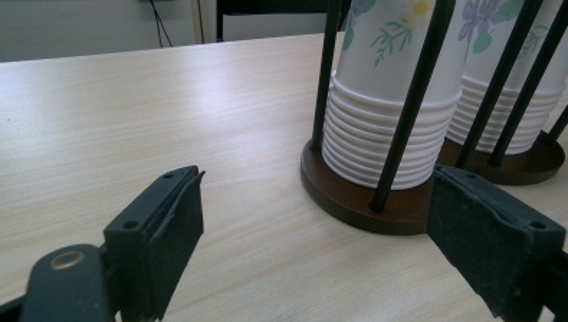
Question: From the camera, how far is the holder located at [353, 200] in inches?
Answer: 6.9

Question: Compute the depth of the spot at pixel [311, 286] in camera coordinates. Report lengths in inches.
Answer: 5.6

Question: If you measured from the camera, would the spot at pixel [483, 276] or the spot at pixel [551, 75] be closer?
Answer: spot at pixel [483, 276]

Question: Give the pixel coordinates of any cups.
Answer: [380, 145]

